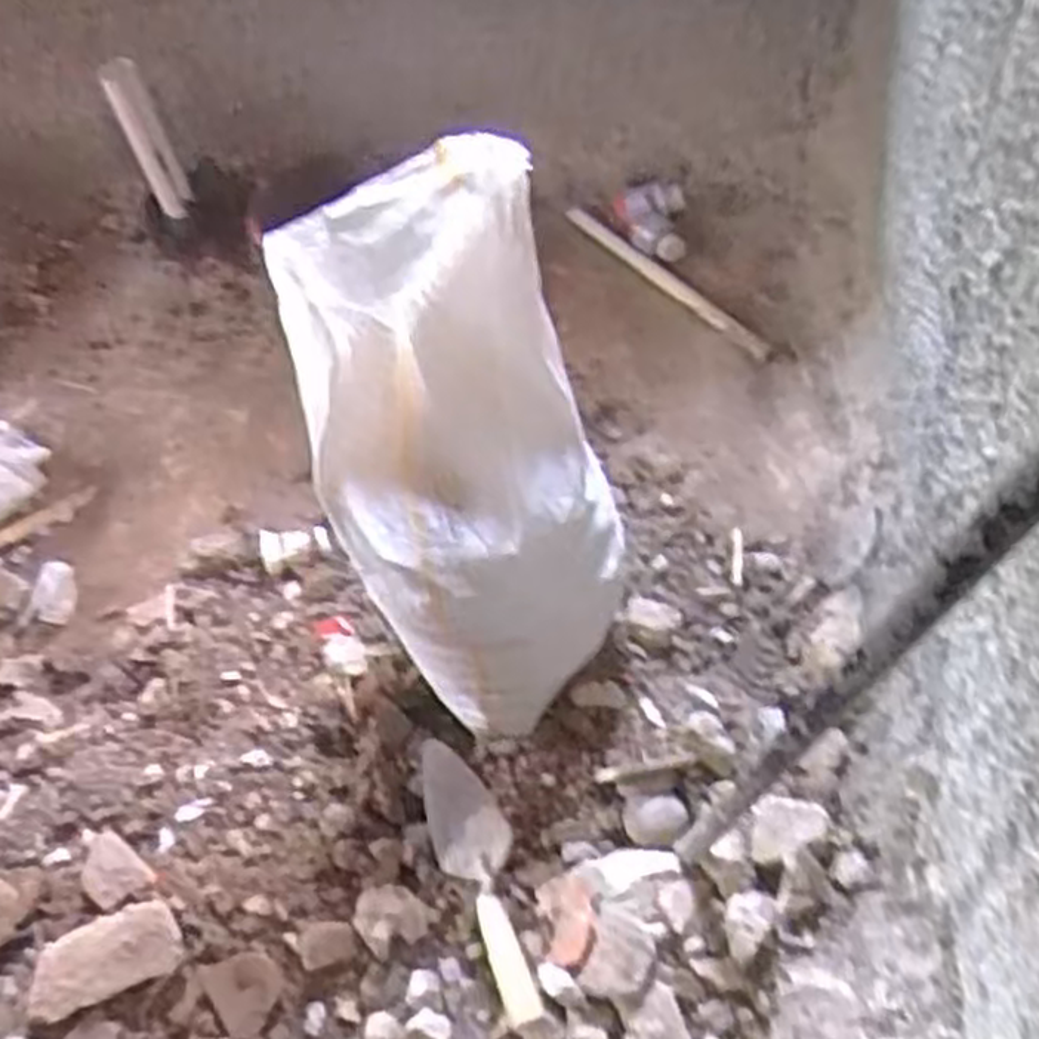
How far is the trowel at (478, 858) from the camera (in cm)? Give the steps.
Endpoints: (436, 738), (519, 1029)
Actual span ~ 32.2 cm
Span in pixels = sqrt((519 - 436)**2 + (1029 - 738)**2) = 303 px
Focal length ~ 1050 px
Distance = focal length * actual span / span in pixels = 1050 * 32.2 / 303 = 111.6 cm
